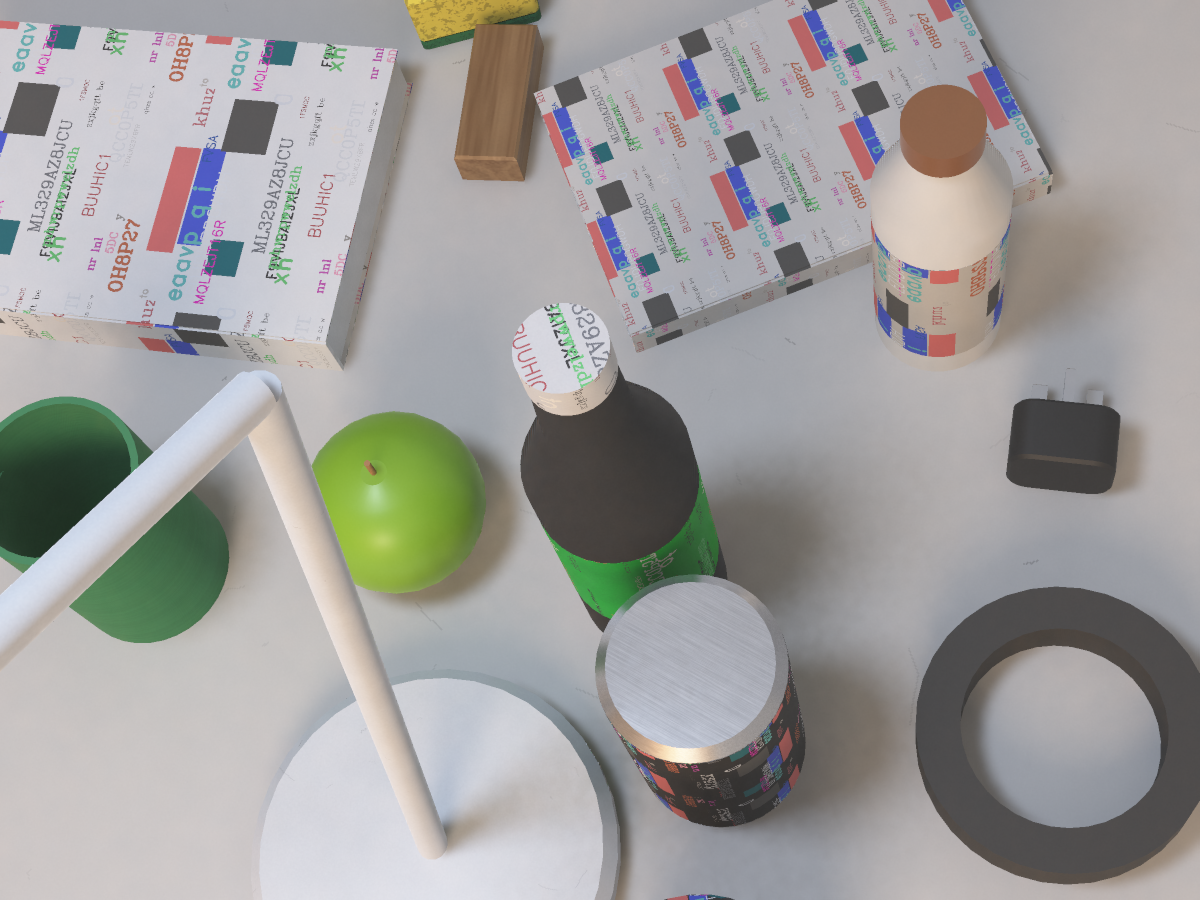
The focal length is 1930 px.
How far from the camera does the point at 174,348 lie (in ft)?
2.82

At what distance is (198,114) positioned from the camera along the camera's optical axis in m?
0.88

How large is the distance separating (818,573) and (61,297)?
0.35m

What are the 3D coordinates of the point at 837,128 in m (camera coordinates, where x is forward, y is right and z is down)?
(0.838, 0.103, -0.139)

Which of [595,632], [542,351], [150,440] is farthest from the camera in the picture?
[150,440]

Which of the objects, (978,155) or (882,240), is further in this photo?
(882,240)

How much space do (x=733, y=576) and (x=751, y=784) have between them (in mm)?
118

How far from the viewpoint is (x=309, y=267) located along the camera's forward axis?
83.8 cm

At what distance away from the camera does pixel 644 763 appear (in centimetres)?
67.3

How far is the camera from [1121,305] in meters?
0.81

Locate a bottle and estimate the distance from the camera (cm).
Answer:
[940,232], 70.2 cm

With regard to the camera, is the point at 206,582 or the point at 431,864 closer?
the point at 431,864

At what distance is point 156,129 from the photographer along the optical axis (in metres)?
0.88

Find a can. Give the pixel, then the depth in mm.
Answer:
[703,698], 647 mm

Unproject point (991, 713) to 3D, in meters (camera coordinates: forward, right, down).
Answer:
(0.753, 0.153, 0.103)

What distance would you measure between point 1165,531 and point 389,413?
0.31 metres

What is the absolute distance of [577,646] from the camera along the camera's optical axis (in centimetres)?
78.8

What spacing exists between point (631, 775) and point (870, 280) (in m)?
0.23

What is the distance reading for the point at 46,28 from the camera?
90.7cm
